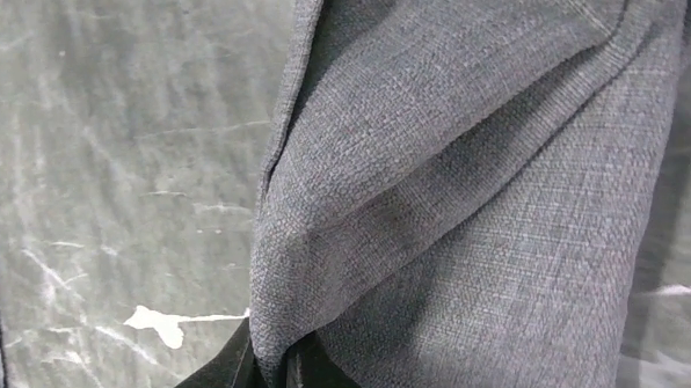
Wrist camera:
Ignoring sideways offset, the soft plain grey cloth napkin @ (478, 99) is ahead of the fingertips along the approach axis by 1.7 cm.
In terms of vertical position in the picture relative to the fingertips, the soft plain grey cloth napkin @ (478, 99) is further up.
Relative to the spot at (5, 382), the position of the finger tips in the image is higher.
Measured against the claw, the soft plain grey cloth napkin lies right.
